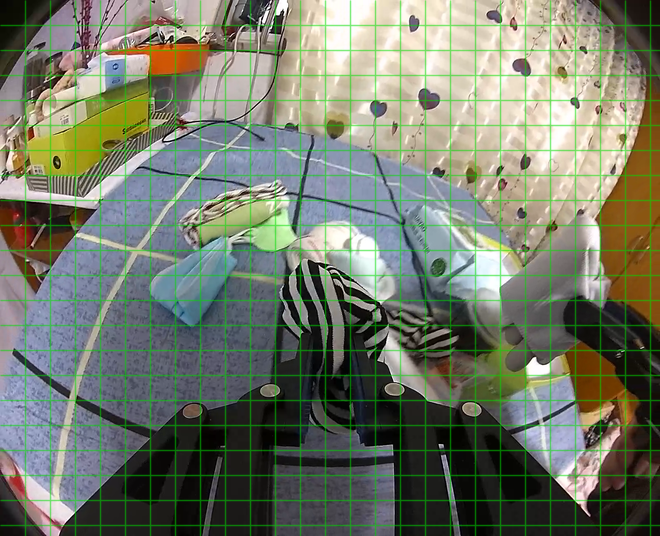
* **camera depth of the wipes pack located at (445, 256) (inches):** 11.2
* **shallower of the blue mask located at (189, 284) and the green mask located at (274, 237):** blue mask
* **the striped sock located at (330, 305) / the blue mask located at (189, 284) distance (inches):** 4.8
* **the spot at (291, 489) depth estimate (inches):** 4.9
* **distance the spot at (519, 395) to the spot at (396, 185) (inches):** 17.1
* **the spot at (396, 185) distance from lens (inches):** 19.1
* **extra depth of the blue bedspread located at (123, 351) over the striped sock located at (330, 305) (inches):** 1.1
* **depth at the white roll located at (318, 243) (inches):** 9.0
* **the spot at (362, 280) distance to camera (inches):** 8.2
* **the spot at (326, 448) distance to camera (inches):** 6.0
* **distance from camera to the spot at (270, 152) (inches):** 16.5
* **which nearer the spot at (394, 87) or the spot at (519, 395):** spot at (519, 395)
